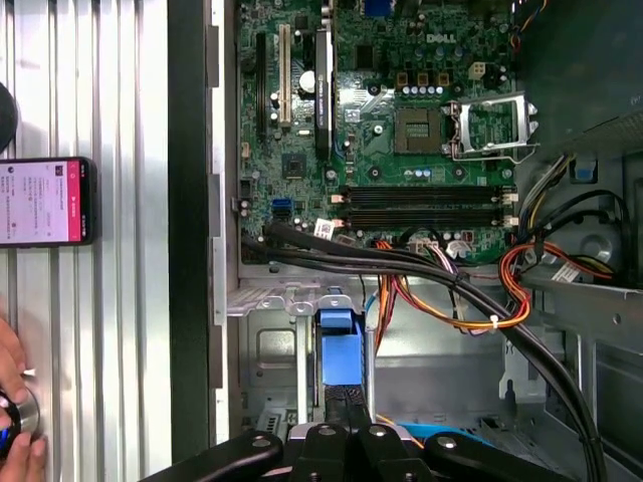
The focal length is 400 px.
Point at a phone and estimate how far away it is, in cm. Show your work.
Pixel: (45, 201)
Edges: (46, 157), (49, 246)
Span in the image = √((49 − 46)² + (246 − 157)²) = 89 px
Real span ≈ 8.0 cm
Depth = focal length × real span / span in the image = 400 × 8.0 / 89 = 36.0 cm
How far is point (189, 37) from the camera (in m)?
0.20
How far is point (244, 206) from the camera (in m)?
0.34
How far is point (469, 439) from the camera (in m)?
0.11
